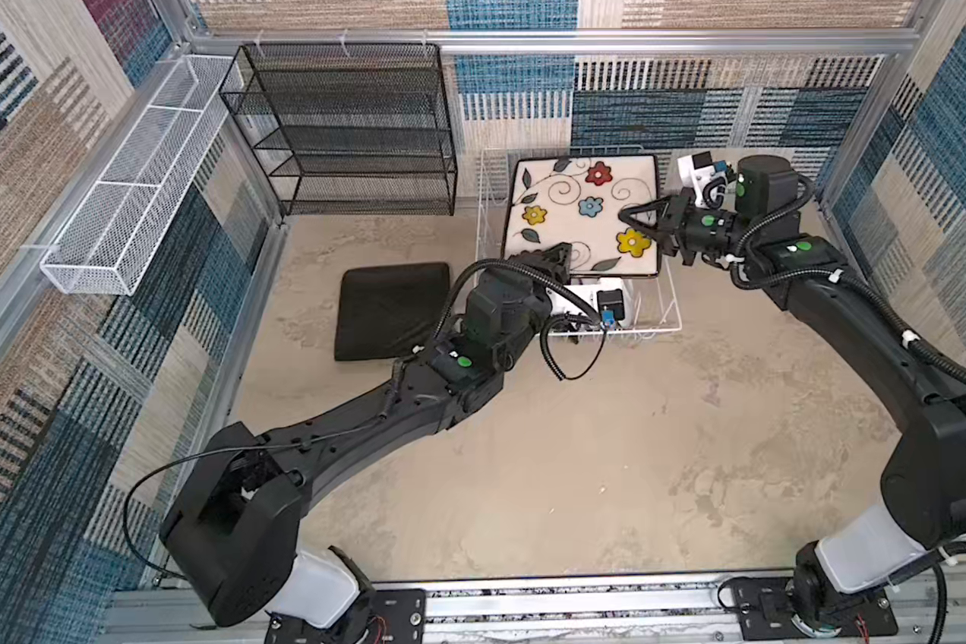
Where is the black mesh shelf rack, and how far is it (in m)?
(345, 128), 1.117 m
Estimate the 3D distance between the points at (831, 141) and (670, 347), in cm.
55.6
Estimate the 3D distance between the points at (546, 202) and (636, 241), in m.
0.147
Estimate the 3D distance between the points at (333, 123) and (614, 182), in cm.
60.0
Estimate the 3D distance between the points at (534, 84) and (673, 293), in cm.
45.5
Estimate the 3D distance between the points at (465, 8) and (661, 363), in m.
0.676
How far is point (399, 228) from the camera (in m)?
1.191
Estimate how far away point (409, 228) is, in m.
1.189
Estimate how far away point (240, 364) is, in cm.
101.8
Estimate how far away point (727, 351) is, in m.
1.003
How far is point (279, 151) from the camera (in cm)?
114.4
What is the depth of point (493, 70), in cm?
103.1
